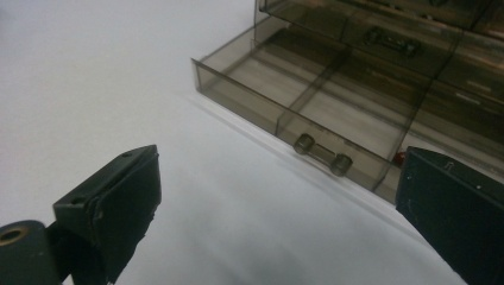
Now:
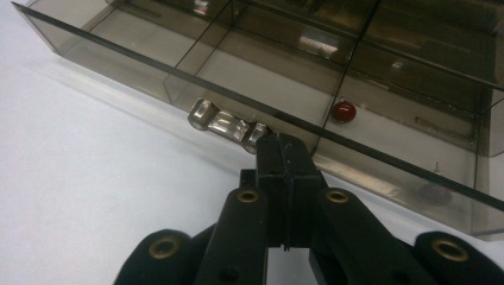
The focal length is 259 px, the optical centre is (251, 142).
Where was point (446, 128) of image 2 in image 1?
[494, 147]
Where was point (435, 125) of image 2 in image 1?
[485, 144]
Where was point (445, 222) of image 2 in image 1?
hidden
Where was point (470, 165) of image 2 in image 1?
out of view
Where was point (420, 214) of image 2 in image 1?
hidden
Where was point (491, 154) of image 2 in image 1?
out of view
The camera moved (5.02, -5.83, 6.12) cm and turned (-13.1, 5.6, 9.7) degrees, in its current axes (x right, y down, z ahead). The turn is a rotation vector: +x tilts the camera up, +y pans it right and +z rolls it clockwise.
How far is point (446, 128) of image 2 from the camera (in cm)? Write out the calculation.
Same point in image 1: (494, 147)
Lens distortion: small
With the camera's turn undone = (494, 147) rotated by (13.1, -5.6, -9.7) degrees = (451, 52)
Shift in y = 52 - 128 = -76 px
Pixels from centre = 52 - 142 = -90 px
Depth = (focal length * move down - pixels from centre * move ahead) / shift = (259 * (-5.83) - (-90) * 6.12) / (-76) = (-1509.97 - (-550.8)) / (-76) = -959.17 / (-76) = 12.6 cm
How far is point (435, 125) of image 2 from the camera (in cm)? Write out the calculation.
Same point in image 1: (485, 144)
Lens distortion: small
With the camera's turn undone = (485, 144) rotated by (13.1, -5.6, -9.7) degrees = (443, 50)
Shift in y = 50 - 125 = -75 px
Pixels from centre = 50 - 142 = -92 px
Depth = (focal length * move down - pixels from centre * move ahead) / shift = (259 * (-5.83) - (-92) * 6.12) / (-75) = (-1509.97 - (-563.04)) / (-75) = -946.93 / (-75) = 12.6 cm
